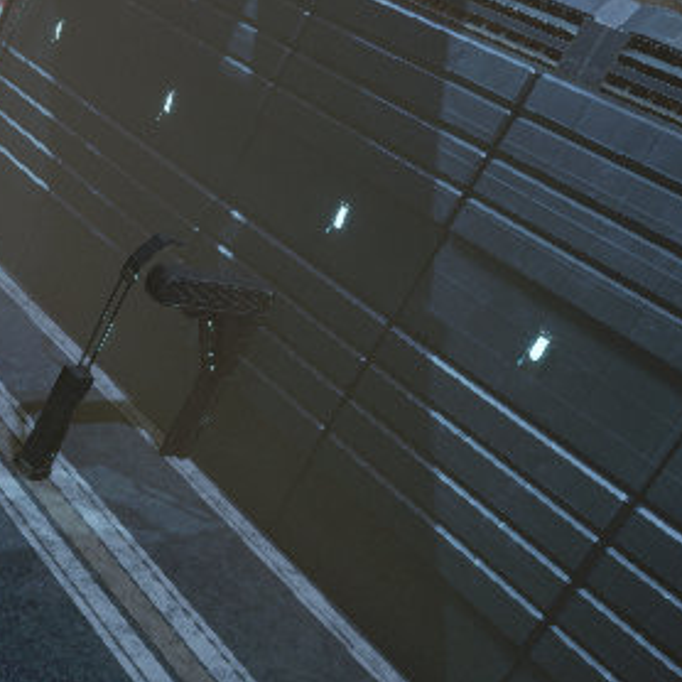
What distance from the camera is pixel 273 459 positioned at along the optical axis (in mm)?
18738

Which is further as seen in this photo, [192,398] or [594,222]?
[192,398]

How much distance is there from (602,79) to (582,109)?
33.2 inches

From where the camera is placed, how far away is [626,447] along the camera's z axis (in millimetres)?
14662

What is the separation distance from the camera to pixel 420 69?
1697 cm

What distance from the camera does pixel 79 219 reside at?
73.6 ft

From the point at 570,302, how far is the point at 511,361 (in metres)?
1.67

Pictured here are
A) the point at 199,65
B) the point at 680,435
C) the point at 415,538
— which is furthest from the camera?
the point at 199,65

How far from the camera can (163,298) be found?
15736mm

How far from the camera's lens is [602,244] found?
1482 centimetres

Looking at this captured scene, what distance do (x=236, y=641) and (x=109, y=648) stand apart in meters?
2.68

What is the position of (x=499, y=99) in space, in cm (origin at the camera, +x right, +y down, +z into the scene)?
(323, -499, 1605)

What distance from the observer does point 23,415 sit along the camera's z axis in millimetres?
17729

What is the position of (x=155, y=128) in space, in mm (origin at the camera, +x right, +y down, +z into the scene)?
(-5135, -5894, 21318)

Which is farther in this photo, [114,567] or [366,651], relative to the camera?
[366,651]

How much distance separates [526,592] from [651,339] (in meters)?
5.33

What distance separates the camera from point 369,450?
17180 millimetres

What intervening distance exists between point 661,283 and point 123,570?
37.0ft

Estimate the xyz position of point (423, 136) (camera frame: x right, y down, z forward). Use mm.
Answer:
(1756, -4448, 16841)

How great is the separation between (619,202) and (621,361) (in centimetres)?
297

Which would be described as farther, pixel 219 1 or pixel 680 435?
pixel 219 1

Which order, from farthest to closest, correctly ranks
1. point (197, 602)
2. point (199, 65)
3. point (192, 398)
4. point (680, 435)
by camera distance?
point (199, 65) > point (192, 398) > point (197, 602) > point (680, 435)

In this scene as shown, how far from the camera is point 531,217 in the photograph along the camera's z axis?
1554cm
